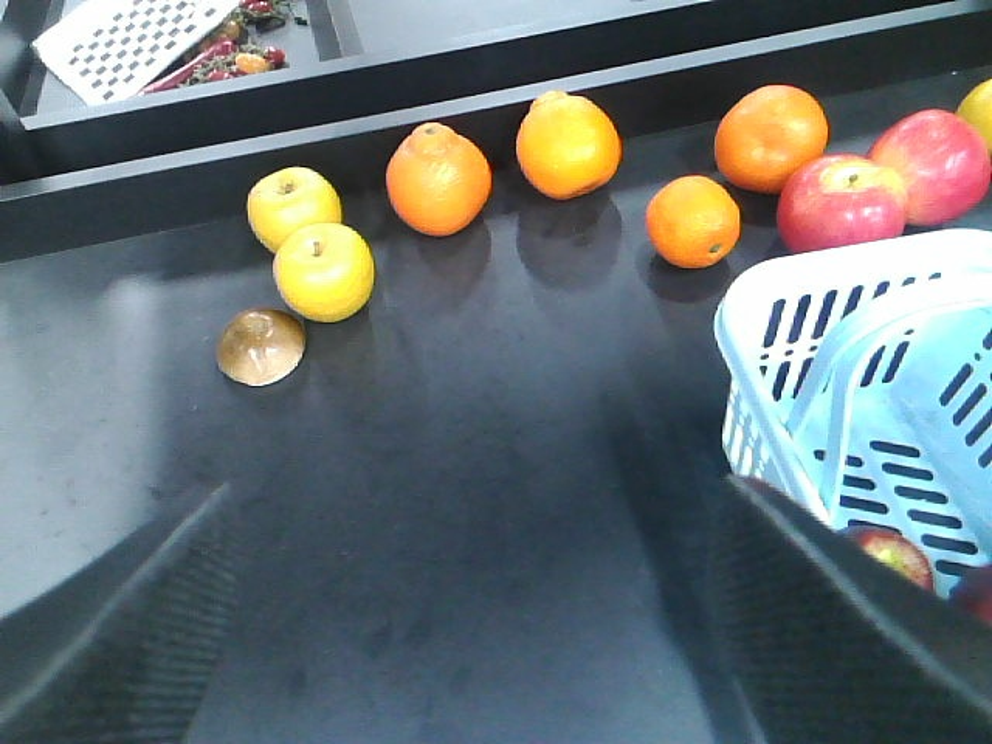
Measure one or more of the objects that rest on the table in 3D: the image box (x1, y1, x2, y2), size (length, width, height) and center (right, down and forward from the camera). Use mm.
1. yellow apple: [273, 223, 375, 322]; [78, 63, 66]; [-139, -74, 637] mm
2. orange fruit: [646, 175, 741, 268]; [69, 56, 70]; [163, -115, 645] mm
3. brown mushroom: [217, 307, 305, 386]; [66, 57, 27]; [-191, -18, 625] mm

